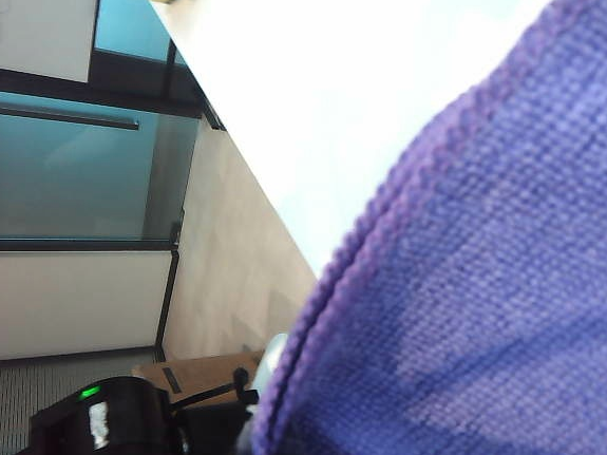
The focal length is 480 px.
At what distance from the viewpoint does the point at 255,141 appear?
1.276 ft

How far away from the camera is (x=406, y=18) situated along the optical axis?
22.9 centimetres

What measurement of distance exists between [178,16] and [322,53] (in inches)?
15.71

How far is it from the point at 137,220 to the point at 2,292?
3.337ft

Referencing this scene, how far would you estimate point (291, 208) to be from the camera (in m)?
0.329

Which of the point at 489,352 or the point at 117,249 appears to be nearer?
the point at 489,352

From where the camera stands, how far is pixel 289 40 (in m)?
0.339

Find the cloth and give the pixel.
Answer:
(503,297)

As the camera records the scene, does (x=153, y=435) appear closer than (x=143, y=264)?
Yes

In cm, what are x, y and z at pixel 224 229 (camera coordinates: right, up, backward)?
(-45.6, -1.2, -278.3)

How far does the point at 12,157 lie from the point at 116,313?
142.3 centimetres

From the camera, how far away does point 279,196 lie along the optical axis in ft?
1.144

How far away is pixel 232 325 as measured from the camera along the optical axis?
2.653 m

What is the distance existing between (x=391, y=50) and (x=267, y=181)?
155 mm

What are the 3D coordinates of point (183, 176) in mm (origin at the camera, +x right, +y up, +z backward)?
(-845, 356, -3412)

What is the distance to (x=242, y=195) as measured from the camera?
8.318 feet

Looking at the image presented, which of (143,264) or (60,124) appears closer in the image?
(60,124)

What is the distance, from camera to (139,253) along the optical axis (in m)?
3.565
